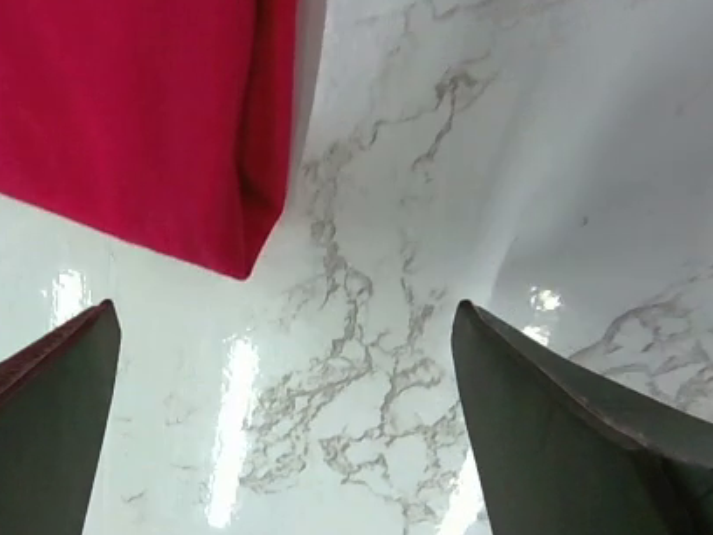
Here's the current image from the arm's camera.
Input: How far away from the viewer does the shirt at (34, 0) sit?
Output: About 6.0in from the camera.
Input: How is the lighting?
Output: Bright, with glare reflections.
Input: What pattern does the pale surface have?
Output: It has grey, marble-like veins on a whitish background.
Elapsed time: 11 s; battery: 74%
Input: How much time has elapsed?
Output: 11 s
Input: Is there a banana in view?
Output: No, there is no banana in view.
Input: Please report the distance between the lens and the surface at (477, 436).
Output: About 5.4in from the camera.
